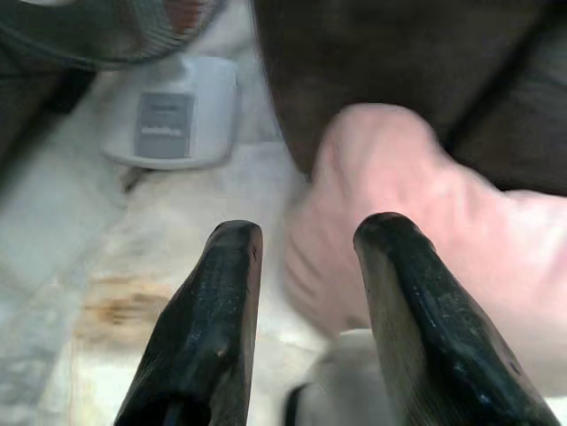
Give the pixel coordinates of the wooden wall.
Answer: I don't see the wooden wall anywhere in the frame.
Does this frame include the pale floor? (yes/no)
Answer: yes
